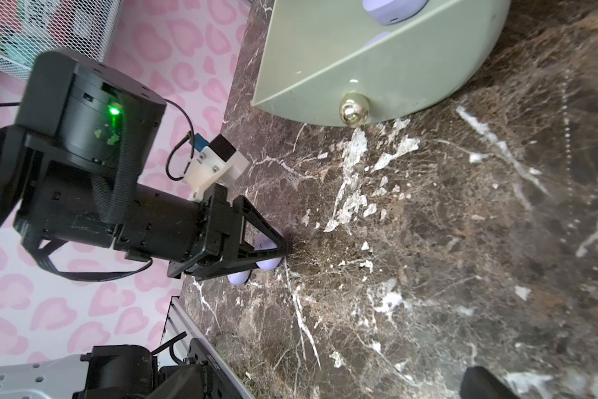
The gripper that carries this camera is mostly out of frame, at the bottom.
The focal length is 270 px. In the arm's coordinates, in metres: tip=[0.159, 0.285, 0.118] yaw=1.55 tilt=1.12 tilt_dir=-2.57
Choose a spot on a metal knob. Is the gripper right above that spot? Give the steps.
Metal knob: pixel (355, 106)
Where the gripper would land: (467, 370)
Offset right in the picture ≈ -0.021 m
Offset up in the picture ≈ 0.160 m
Picture right, in the arm's axes = (cos(yaw), sin(yaw)) = (cos(1.55), sin(1.55)) = (0.021, 1.000)
Picture up, in the arm's axes = (-sin(yaw), cos(yaw)) = (-1.000, 0.021)
Move = offset right * picture right + offset up * picture up = -0.021 * (0.021, 1.000) + 0.160 * (-1.000, 0.021) = (-0.160, -0.018) m
Goal = tip + move = (0.159, 0.285) + (-0.160, -0.018) = (-0.001, 0.267) m
Distance to move = sqrt((-0.160)^2 + (-0.018)^2) = 0.161 m
Lined up (within 0.02 m)? 0.161 >= 0.02, so no
